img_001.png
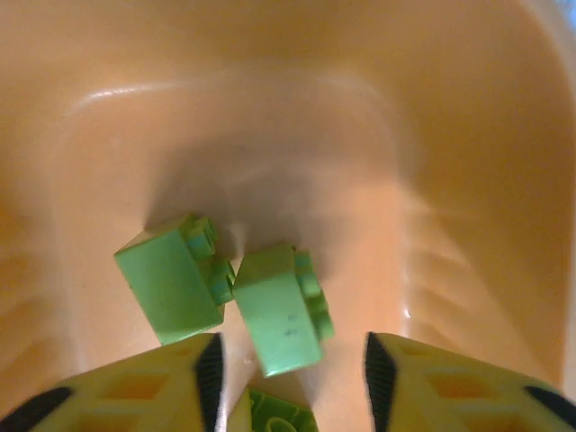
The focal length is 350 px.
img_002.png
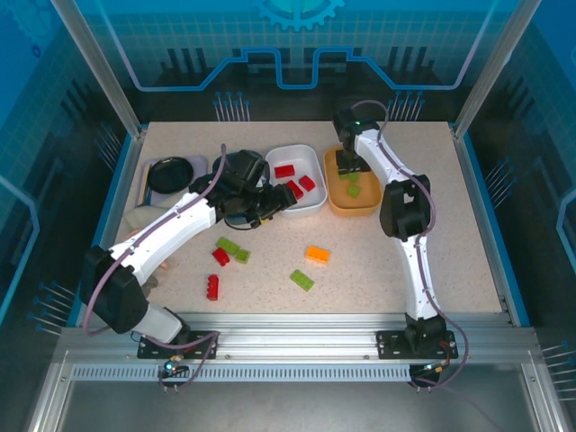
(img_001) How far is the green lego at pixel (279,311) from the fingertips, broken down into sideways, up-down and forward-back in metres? Looks like 0.004 m to the left, 0.000 m up and 0.015 m forward.
